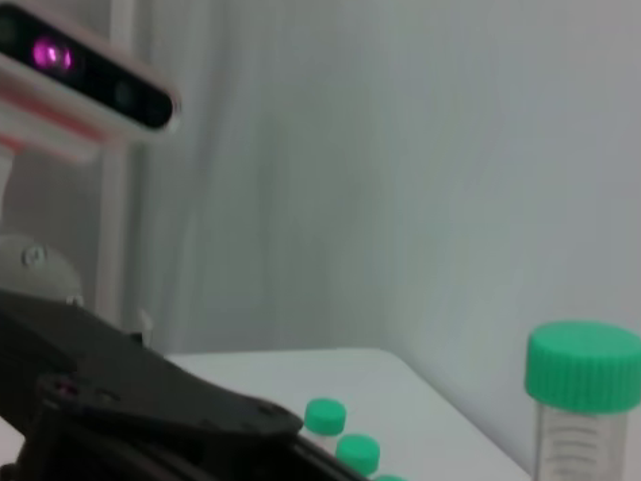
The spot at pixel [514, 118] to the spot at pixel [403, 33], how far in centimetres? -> 18.2 cm
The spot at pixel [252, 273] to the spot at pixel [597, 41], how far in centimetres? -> 60.5 cm
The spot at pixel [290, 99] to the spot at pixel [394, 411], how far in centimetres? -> 44.6 cm
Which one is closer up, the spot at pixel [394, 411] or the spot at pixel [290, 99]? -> the spot at pixel [394, 411]
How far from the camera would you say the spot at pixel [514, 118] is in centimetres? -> 61.9 cm
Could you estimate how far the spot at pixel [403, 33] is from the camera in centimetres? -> 75.6 cm
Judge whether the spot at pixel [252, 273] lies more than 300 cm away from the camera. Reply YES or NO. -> NO
